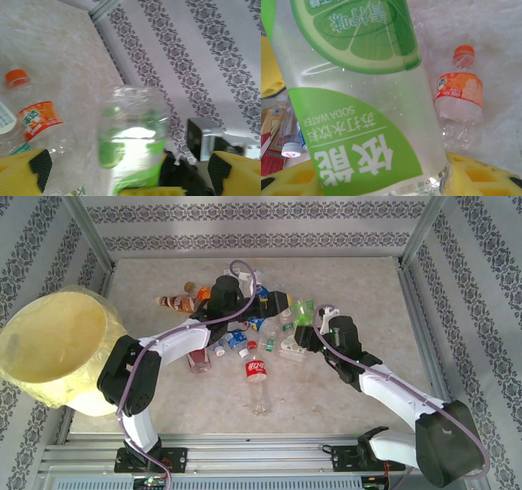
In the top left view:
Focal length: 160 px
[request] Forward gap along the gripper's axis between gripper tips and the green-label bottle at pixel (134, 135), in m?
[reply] 0.028 meters
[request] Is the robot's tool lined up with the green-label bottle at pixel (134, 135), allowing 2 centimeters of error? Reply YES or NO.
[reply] YES
